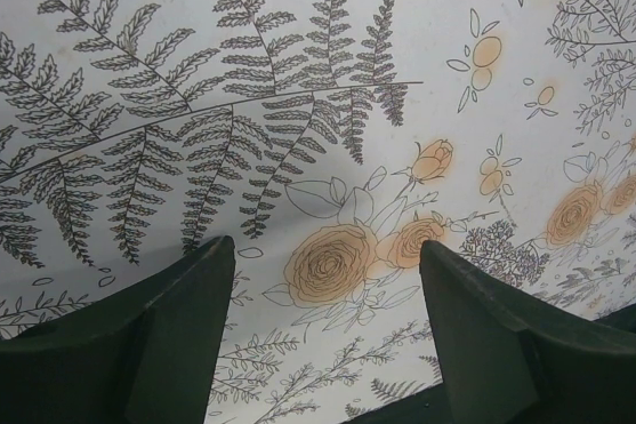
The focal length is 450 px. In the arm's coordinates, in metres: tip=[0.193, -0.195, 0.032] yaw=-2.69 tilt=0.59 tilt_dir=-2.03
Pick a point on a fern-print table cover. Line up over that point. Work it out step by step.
Fern-print table cover: pixel (335, 93)
Where the gripper would land: (305, 224)
Gap right in the image ≈ 0.011 m
Gap up in the image ≈ 0.048 m
Image right, in the arm's axes = (cos(yaw), sin(yaw)) = (cos(-2.69), sin(-2.69)) = (-0.900, -0.436)
Image up, in the arm's axes = (-sin(yaw), cos(yaw)) = (0.436, -0.900)
Move = gap right · image right + gap up · image up = 0.011 · (-0.900, -0.436) + 0.048 · (0.436, -0.900) = (0.011, -0.048) m
Goal = tip + move = (0.193, -0.195) + (0.011, -0.048) = (0.204, -0.243) m
Distance to move = √(0.011² + (-0.048)²) = 0.049 m
Lined up before the move (within 0.02 m)? 0.049 ≥ 0.02, so no
